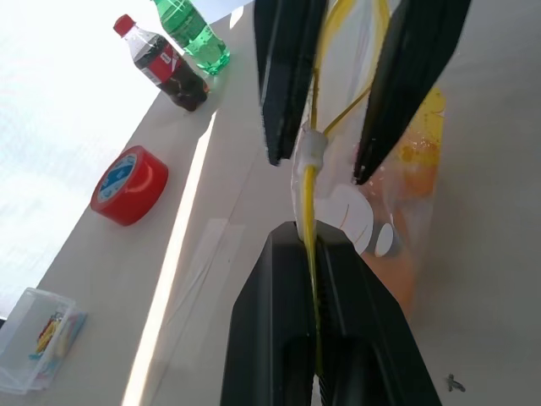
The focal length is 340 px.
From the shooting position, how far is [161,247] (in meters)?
0.385

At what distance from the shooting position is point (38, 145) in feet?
2.305

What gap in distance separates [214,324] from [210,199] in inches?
5.91

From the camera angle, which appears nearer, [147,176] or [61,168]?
[147,176]

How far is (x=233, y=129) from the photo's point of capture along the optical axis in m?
0.435

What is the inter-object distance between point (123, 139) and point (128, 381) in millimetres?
673

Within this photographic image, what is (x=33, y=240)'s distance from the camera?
701 millimetres

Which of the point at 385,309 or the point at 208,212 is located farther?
the point at 208,212

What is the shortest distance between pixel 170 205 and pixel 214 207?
3.68 inches

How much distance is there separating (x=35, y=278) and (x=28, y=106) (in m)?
0.359

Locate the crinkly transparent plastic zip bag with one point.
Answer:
[406,169]

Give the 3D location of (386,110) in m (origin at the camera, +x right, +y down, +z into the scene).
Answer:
(0.028, -0.023, 0.079)

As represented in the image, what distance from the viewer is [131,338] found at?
328mm

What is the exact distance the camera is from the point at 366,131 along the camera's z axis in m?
0.086

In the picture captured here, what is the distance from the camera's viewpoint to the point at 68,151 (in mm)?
746

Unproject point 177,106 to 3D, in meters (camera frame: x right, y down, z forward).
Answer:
(-0.168, -0.180, 0.615)

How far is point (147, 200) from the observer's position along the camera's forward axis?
455 mm
